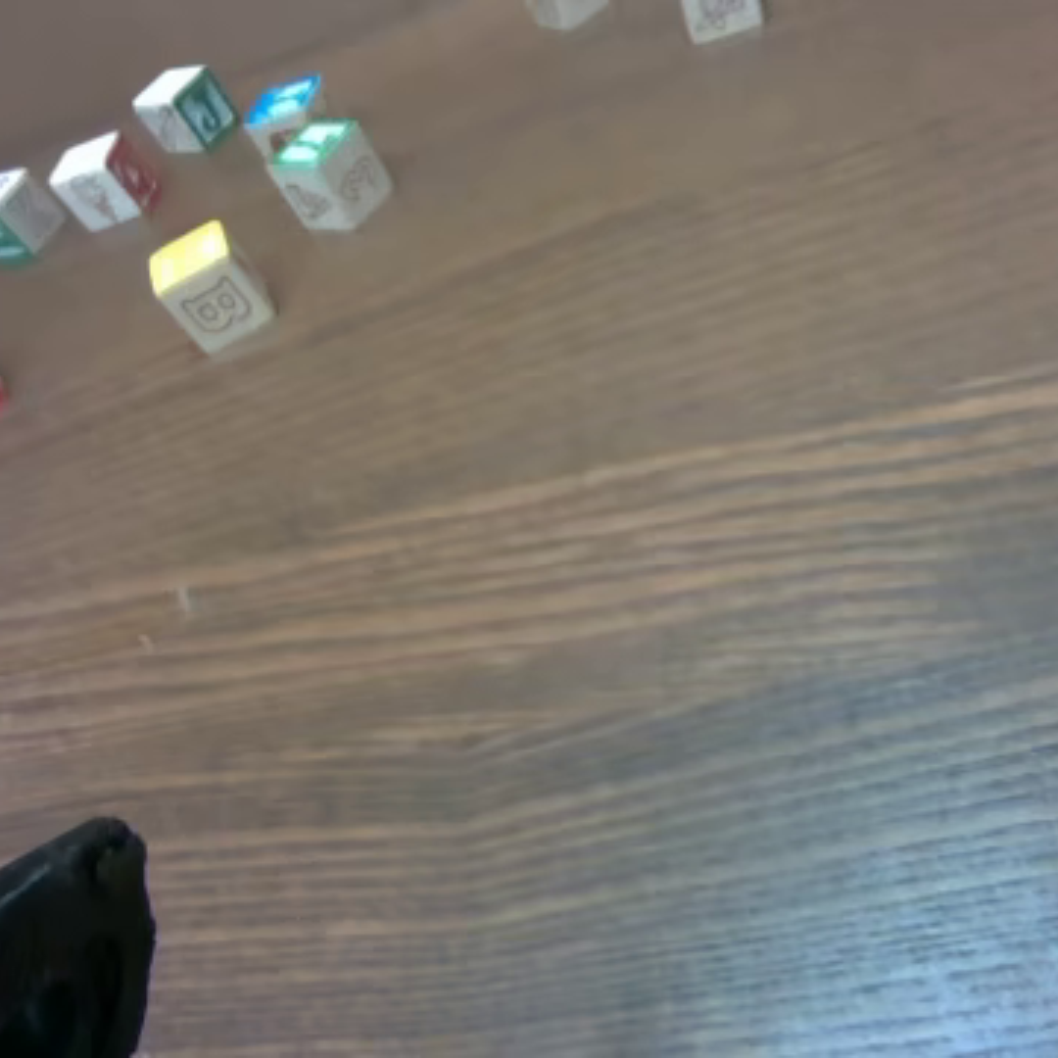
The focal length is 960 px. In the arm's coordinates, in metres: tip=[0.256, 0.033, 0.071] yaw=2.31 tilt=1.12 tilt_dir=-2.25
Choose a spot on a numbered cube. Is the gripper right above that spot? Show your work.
Numbered cube: at (207, 283)
Spot straight below the gripper: (792, 1034)
Gap right in the picture ≈ -0.183 m
Gap up in the picture ≈ 0.240 m
Picture right, in the arm's axes = (cos(yaw), sin(yaw)) = (cos(2.31), sin(2.31)) = (-0.674, 0.739)
Picture up, in the arm's axes = (-sin(yaw), cos(yaw)) = (-0.739, -0.674)
Move = gap right * picture right + gap up * picture up = -0.183 * (-0.674, 0.739) + 0.240 * (-0.739, -0.674) = (-0.054, -0.297) m
Target = tip + move = (0.256, 0.033) + (-0.054, -0.297) = (0.202, -0.264) m
Length of the move = sqrt((-0.054)^2 + (-0.297)^2) = 0.302 m
Lined up (within 0.02 m)? 0.302 >= 0.02, so no
